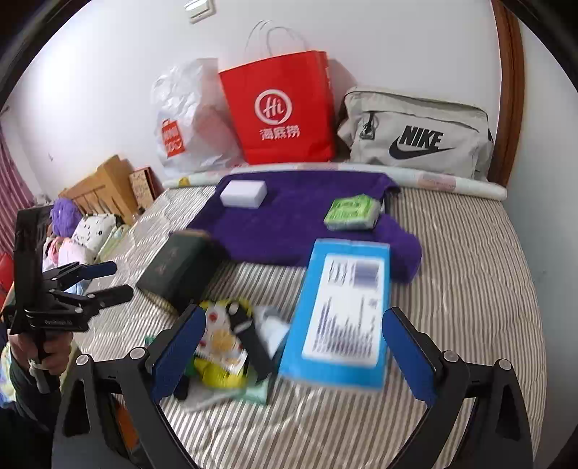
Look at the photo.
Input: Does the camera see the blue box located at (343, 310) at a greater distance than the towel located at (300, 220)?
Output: No
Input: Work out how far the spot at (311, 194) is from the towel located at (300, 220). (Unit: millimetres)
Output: 74 millimetres
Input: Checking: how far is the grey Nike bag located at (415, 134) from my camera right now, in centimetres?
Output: 34.7 centimetres
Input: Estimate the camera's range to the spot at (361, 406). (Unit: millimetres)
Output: 175 millimetres
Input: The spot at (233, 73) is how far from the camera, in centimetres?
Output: 36.8 centimetres
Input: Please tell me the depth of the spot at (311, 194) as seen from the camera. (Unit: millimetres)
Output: 415 millimetres
